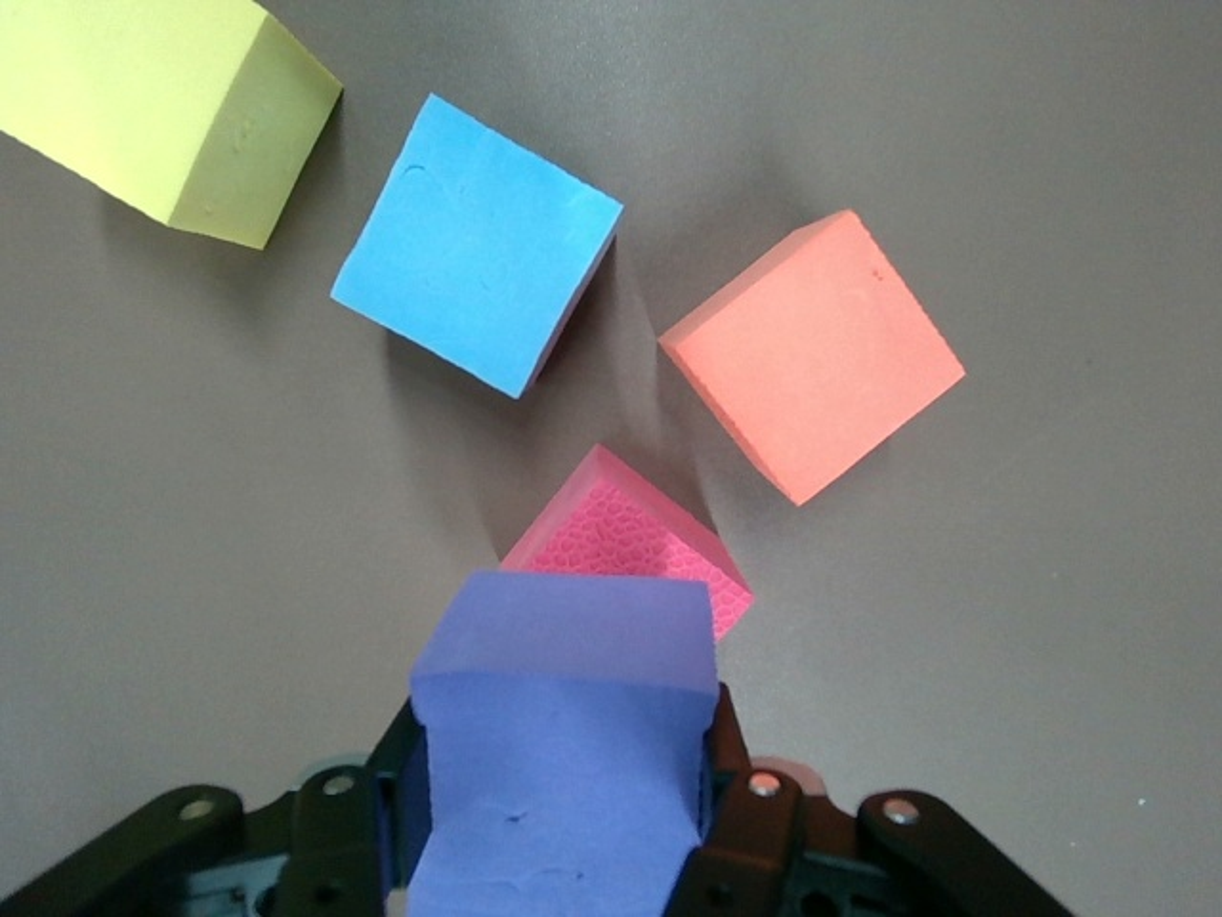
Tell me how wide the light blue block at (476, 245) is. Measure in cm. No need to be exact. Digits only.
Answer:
6
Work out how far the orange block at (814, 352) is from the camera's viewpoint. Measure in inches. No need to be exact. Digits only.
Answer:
8
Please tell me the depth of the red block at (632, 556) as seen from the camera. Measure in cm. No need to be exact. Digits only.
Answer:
22
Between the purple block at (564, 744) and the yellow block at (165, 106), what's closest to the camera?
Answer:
purple block
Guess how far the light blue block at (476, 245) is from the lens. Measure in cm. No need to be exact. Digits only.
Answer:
20
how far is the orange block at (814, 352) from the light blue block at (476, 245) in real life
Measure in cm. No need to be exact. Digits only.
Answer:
10
